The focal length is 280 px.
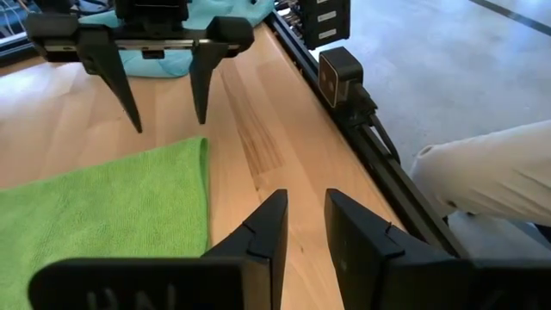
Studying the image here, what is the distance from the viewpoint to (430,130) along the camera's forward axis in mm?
1336

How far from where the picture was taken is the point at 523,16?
1845 millimetres

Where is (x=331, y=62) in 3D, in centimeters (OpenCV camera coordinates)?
(5.0, -8.9, 26.0)

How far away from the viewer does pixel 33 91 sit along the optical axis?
457mm

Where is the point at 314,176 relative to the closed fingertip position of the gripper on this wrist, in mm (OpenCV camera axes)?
(23, -2, 143)

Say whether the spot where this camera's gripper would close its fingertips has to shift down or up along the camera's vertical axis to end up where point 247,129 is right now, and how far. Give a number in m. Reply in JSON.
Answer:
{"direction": "up", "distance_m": 0.050}

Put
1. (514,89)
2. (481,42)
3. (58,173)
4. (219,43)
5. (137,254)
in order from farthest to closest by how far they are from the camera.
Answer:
(481,42), (514,89), (58,173), (219,43), (137,254)

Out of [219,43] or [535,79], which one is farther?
[535,79]

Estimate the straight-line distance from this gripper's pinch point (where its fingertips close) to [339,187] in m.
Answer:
0.139

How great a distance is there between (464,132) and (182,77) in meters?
1.351

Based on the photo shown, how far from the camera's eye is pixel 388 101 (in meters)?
1.516

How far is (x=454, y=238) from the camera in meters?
0.194

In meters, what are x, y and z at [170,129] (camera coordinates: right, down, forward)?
(-0.129, -0.034, 0.332)

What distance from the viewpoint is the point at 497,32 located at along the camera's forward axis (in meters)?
1.782

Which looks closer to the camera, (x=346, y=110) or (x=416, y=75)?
(x=346, y=110)

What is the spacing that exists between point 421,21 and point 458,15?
0.253 m

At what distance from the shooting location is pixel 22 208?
0.945 feet

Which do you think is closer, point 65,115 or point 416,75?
point 65,115

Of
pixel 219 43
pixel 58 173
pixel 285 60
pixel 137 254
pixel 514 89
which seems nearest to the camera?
pixel 137 254

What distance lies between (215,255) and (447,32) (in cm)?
232.3

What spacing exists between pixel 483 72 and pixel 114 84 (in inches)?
74.47

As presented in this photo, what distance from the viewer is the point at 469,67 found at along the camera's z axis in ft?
5.241

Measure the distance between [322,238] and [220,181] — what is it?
111 millimetres

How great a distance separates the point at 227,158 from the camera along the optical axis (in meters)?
0.284

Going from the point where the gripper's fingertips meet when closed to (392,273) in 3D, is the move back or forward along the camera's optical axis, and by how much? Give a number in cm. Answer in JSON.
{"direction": "back", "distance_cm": 5.5}

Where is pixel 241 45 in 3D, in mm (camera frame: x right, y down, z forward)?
(-37, -116, 285)

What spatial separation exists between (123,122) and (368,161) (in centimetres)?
30.5
